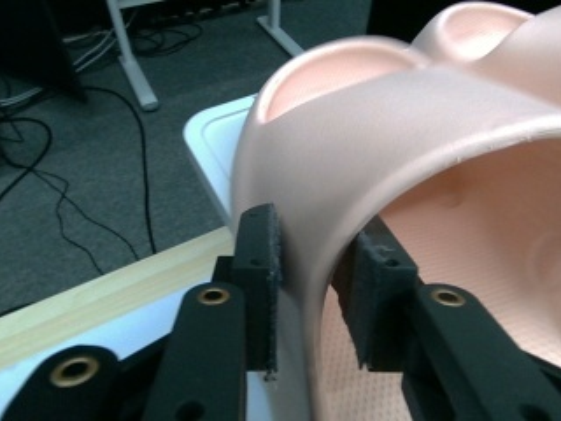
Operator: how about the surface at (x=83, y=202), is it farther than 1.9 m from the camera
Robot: nope
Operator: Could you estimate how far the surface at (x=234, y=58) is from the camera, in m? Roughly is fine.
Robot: 1.8 m
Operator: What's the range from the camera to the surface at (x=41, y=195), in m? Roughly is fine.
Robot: 1.2 m
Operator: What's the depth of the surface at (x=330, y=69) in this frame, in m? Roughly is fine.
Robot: 0.2 m
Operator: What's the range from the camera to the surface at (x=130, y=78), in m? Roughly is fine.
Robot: 1.6 m
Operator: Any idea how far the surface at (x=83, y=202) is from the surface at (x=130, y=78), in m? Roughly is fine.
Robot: 0.7 m
